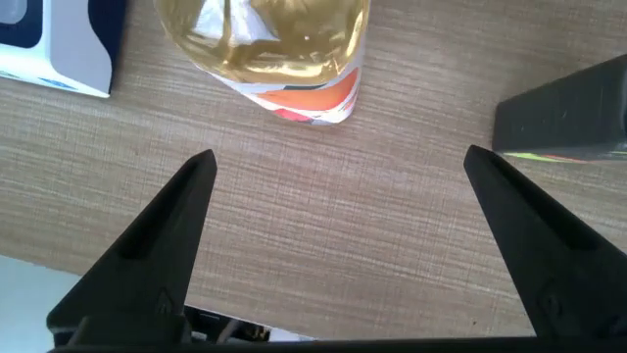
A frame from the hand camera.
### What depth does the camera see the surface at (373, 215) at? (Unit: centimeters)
22.8 cm.

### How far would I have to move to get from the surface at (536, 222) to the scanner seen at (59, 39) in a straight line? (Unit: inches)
9.9 in.

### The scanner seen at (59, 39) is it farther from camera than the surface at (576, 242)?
Yep.

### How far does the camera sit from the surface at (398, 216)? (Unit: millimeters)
226 mm.

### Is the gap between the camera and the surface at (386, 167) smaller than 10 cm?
Nope.

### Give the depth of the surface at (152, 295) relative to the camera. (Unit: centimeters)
7.1 cm.

